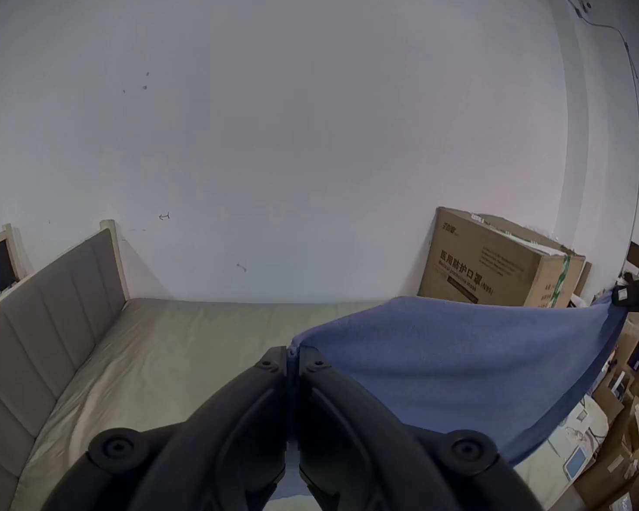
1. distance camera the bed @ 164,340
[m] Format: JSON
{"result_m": 0.757}
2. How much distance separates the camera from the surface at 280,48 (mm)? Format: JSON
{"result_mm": 716}
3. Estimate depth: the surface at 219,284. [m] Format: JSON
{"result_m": 1.047}
